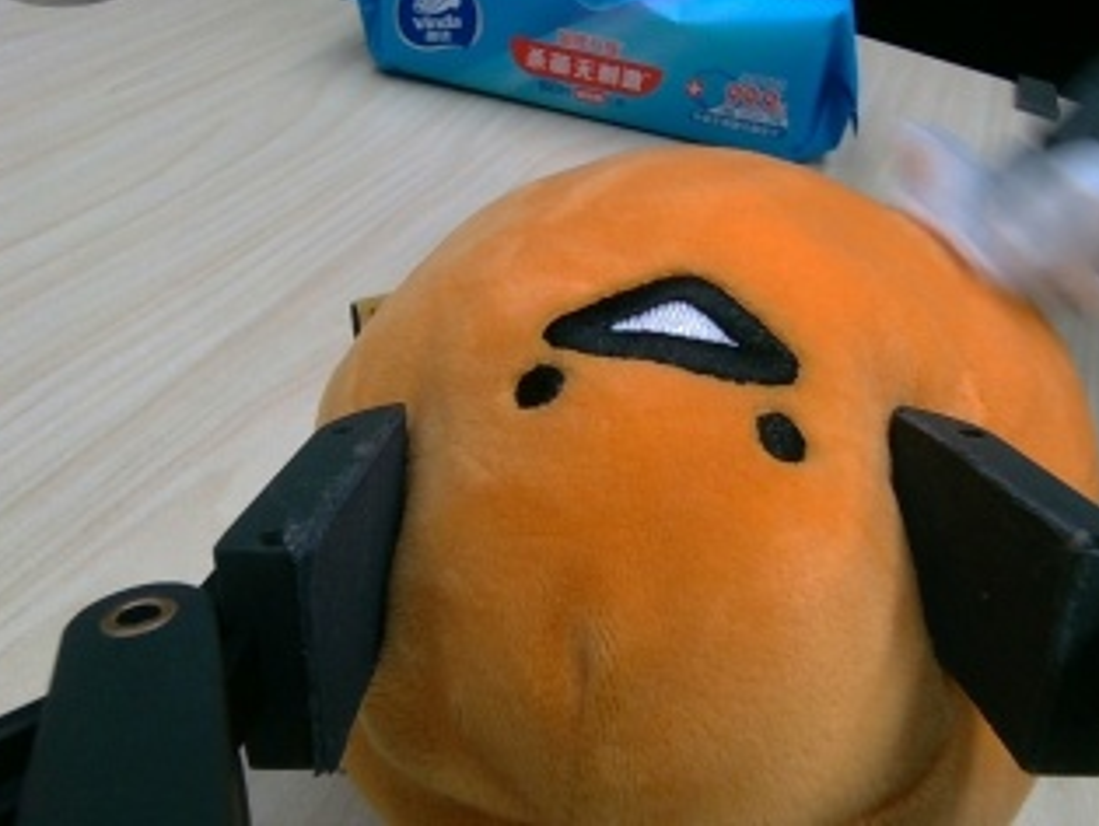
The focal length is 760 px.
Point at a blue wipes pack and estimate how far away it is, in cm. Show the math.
Position in the image: (705, 64)
Edge pixels: (386, 73), (855, 73)
Apparent span = 855 - 386 = 469 px
Real span: about 19.5 cm
Distance from the camera = focal length * real span / apparent span = 760 * 19.5 / 469 = 31.6 cm
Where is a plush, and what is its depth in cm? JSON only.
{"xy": [656, 344], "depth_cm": 8.3}
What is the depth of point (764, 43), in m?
0.282
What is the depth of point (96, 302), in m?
0.211
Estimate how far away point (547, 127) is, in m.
0.310
